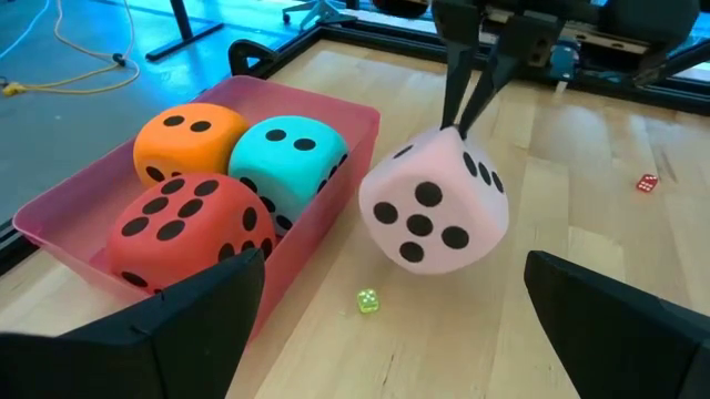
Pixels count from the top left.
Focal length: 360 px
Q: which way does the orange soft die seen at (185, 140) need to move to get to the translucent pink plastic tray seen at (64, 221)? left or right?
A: left
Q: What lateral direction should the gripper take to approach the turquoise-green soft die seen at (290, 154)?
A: left
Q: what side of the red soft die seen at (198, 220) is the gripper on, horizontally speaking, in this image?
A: right
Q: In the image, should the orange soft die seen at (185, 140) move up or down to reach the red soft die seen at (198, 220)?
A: down
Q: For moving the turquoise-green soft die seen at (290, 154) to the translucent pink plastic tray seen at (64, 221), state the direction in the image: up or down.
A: down
